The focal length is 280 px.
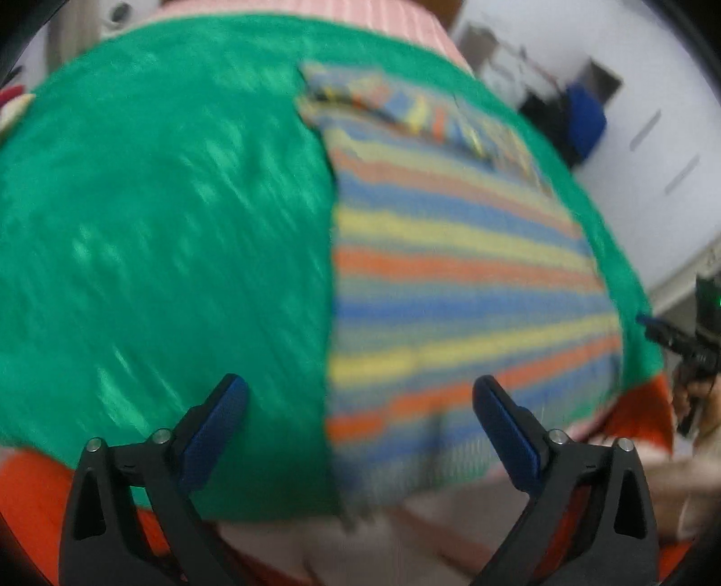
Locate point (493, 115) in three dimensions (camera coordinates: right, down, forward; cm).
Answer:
(29.6, -39.5, 45.1)

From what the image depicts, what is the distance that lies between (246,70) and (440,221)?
311mm

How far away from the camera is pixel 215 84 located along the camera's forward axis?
0.688ft

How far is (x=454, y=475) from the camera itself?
11.5cm

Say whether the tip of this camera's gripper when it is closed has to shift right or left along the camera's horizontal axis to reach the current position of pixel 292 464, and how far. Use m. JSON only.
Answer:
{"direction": "left", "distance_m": 0.026}

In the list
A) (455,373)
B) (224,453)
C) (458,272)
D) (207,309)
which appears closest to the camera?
(224,453)

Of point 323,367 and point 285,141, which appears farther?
point 285,141

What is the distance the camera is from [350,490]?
0.10 meters

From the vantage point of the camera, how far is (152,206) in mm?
128

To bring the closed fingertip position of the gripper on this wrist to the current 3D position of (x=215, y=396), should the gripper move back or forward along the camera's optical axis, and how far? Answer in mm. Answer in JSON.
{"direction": "back", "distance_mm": 47}

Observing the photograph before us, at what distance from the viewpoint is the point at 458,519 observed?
10.4 centimetres

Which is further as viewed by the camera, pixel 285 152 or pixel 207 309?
pixel 285 152

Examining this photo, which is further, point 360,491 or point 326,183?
point 326,183

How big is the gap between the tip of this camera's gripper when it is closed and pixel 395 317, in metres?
0.04

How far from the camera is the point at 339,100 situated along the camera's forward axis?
222mm

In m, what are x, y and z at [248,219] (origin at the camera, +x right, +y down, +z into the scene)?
(-0.061, -0.045, 0.145)

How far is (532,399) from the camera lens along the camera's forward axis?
15.3cm

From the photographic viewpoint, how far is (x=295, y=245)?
147mm

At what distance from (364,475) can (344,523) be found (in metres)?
0.03

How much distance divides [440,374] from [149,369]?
0.466 ft

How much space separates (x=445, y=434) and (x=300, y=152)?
0.21 metres

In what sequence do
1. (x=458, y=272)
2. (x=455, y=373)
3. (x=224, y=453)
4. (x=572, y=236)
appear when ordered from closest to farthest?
(x=224, y=453), (x=455, y=373), (x=458, y=272), (x=572, y=236)

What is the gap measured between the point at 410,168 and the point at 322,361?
0.17 meters

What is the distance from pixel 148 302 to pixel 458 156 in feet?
1.00

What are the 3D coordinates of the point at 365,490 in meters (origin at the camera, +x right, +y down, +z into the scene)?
(0.004, 0.084, 0.101)

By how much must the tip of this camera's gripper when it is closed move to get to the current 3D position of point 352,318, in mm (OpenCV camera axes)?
(-2, -25, 6)

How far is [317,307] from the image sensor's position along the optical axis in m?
0.14
